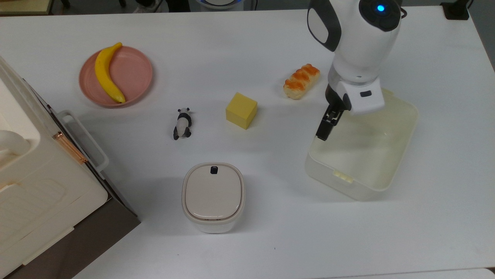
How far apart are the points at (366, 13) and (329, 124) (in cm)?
25.4
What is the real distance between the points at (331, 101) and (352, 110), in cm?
8.7
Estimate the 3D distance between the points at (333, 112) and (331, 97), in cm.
4.3
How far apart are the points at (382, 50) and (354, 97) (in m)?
0.102
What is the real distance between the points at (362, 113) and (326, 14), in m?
0.190
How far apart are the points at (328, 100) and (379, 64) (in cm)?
14.9
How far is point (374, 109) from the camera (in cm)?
64.0
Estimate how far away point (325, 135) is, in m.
0.759
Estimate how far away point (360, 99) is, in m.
0.635
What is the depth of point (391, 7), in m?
0.539
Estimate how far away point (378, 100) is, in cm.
63.9
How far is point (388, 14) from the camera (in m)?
0.534
